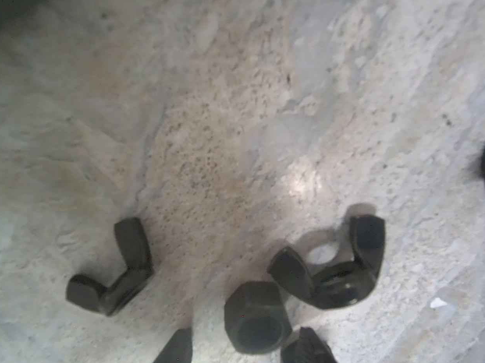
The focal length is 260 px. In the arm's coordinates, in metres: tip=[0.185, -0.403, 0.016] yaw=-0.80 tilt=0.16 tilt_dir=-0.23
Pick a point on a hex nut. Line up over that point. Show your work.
Hex nut: at (256, 320)
Where the gripper would land: (247, 335)
Error right in the image ≈ 0.003 m
Error up in the image ≈ 0.014 m
Image right, in the arm's axes = (cos(yaw), sin(yaw)) = (cos(-0.80), sin(-0.80)) = (0.697, -0.717)
Image up, in the arm's axes = (-sin(yaw), cos(yaw)) = (0.717, 0.697)
Move = error right · image right + error up · image up = 0.003 · (0.697, -0.717) + 0.014 · (0.717, 0.697) = (0.012, 0.008) m
Target = tip + move = (0.185, -0.403) + (0.012, 0.008) = (0.197, -0.395) m
Length of the move = √(0.012² + 0.008²) = 0.014 m
Lined up before the move (within 0.02 m)? 0.014 < 0.02, so yes
